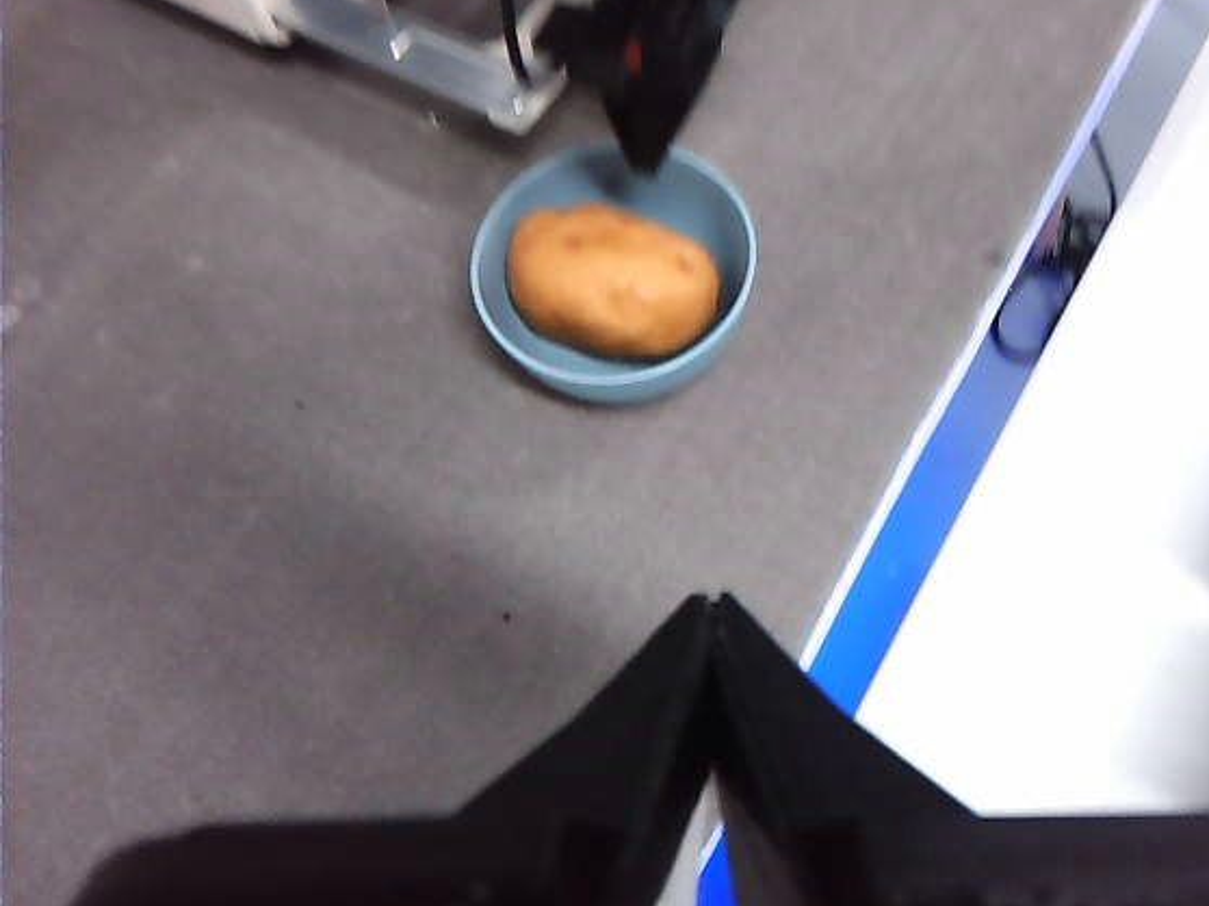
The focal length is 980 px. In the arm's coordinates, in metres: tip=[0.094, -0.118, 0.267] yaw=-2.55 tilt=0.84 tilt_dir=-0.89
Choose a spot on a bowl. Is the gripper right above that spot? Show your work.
Bowl: at (690, 198)
Where the gripper would land: (786, 849)
Offset right in the image: about -0.031 m
Offset up in the image: about 0.264 m
Image right, in the arm's axes = (cos(yaw), sin(yaw)) = (cos(-2.55), sin(-2.55)) = (-0.830, -0.558)
Image up, in the arm's axes = (-sin(yaw), cos(yaw)) = (0.558, -0.830)
Move = offset right * image right + offset up * image up = -0.031 * (-0.830, -0.558) + 0.264 * (0.558, -0.830) = (0.173, -0.202) m
Goal = tip + move = (0.094, -0.118) + (0.173, -0.202) = (0.267, -0.320) m
Distance to move = sqrt(0.173^2 + (-0.202)^2) = 0.266 m
Lined up (within 0.02 m)? 0.266 >= 0.02, so no
